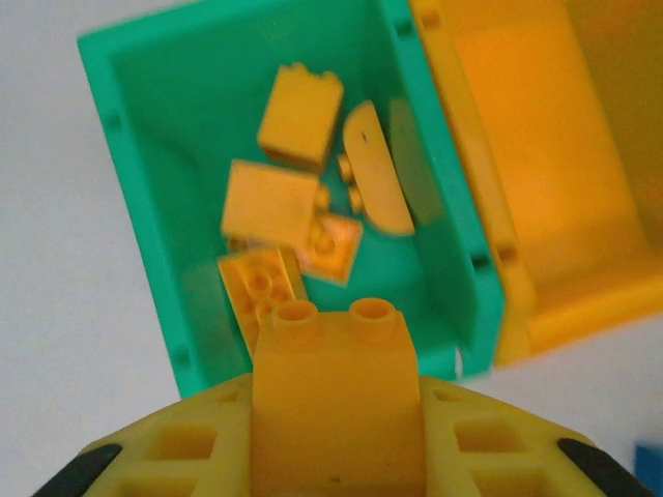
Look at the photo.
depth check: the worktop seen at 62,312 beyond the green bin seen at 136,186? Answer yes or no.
yes

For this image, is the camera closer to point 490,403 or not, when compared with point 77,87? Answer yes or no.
yes

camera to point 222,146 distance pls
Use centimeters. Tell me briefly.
Maybe 22 cm.

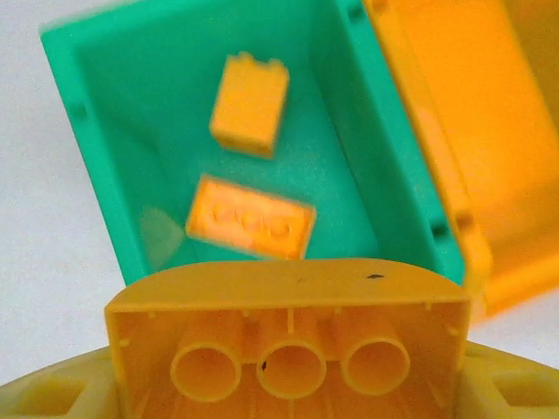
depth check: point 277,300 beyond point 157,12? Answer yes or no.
no

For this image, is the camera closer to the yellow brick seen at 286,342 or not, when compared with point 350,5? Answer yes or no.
yes

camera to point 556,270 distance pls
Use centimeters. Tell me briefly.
Maybe 17 cm.

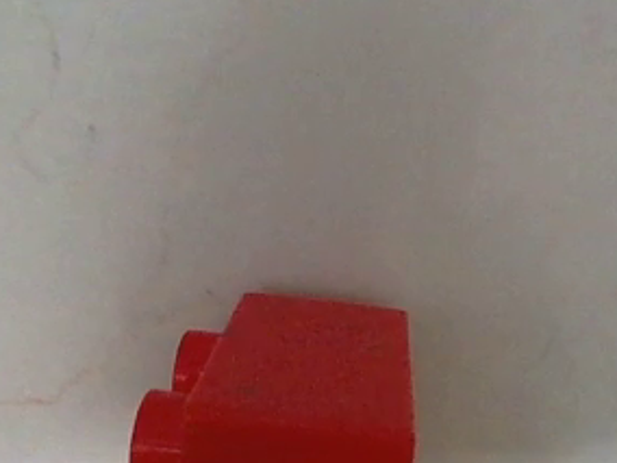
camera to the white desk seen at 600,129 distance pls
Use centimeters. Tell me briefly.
Maybe 10 cm.

